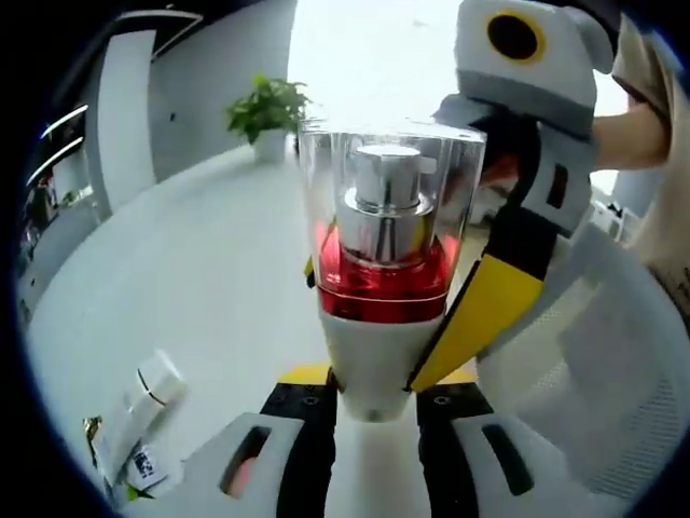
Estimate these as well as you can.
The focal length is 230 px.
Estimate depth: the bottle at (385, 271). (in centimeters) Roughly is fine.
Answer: 6
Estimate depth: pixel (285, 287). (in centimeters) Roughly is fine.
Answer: 25
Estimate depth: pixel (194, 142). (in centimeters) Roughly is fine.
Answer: 179
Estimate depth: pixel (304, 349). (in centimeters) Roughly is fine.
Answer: 19
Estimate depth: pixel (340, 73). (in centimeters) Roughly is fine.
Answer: 147
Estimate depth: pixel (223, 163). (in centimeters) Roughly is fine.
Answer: 80
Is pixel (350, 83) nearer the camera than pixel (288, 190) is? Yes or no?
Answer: no
